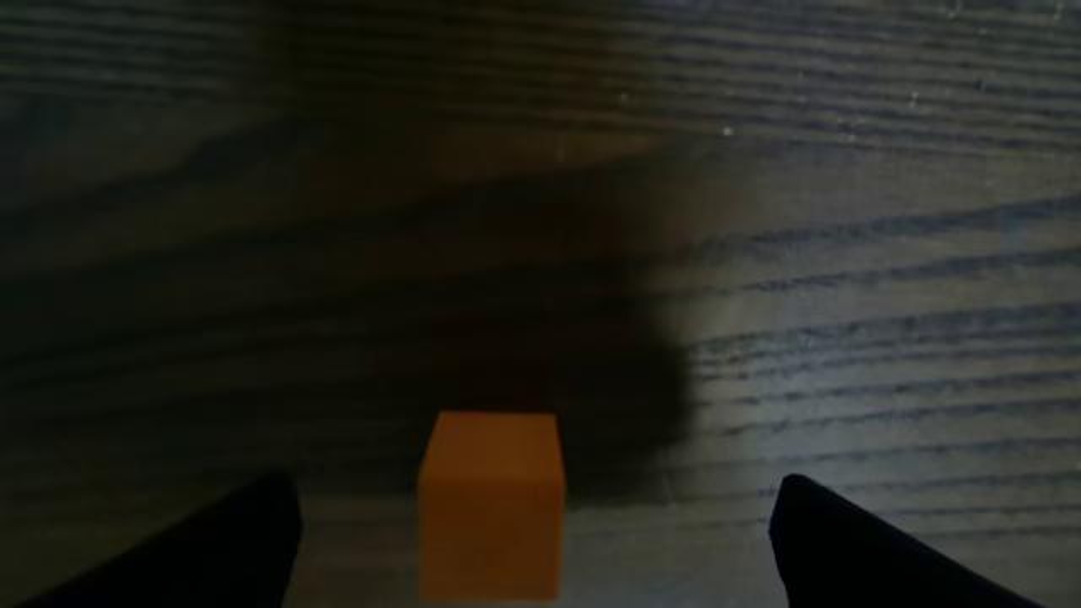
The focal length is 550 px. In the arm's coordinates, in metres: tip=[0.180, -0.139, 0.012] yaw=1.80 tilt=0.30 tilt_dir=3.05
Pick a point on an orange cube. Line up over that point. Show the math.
Orange cube: pixel (490, 504)
Spot straight below the gripper: (529, 508)
Error right in the image ≈ -0.007 m
Error up in the image ≈ 0.003 m
Image right, in the arm's axes = (cos(yaw), sin(yaw)) = (cos(1.80), sin(1.80)) = (-0.227, 0.974)
Image up, in the arm's axes = (-sin(yaw), cos(yaw)) = (-0.974, -0.227)
Move = error right × image right + error up × image up = -0.007 × (-0.227, 0.974) + 0.003 × (-0.974, -0.227) = (-0.001, -0.007) m
Goal = tip + move = (0.180, -0.139) + (-0.001, -0.007) = (0.179, -0.146) m
Length of the move = √((-0.001)² + (-0.007)²) = 0.007 m
Lined up already (within 0.02 m)? 0.007 < 0.02, so yes
